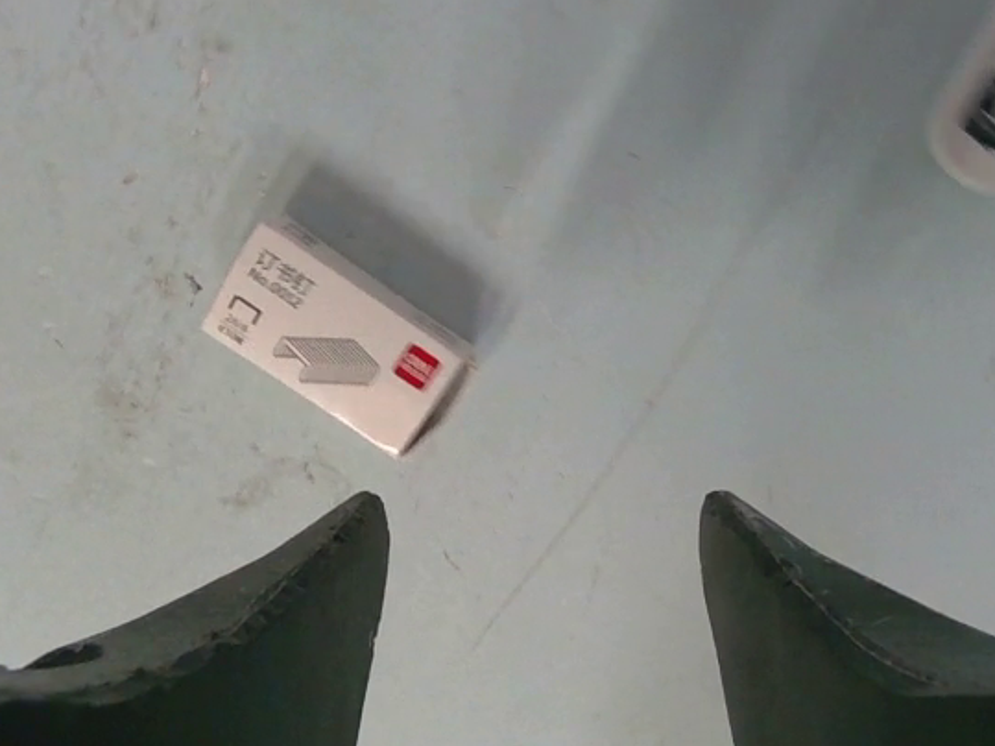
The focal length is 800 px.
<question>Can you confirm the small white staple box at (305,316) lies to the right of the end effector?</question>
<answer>No.</answer>
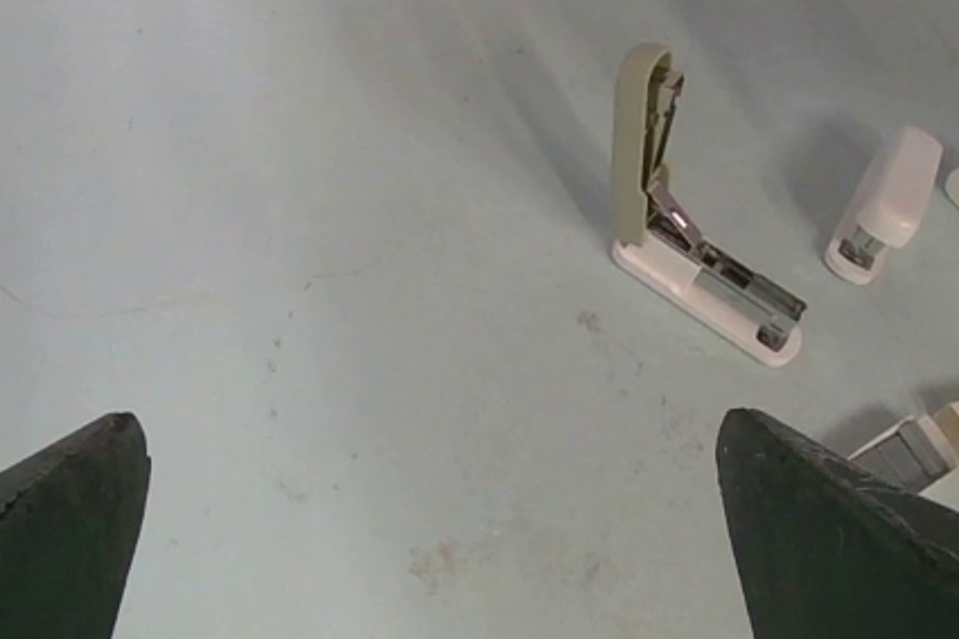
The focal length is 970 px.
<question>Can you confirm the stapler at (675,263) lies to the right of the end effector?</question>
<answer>Yes.</answer>
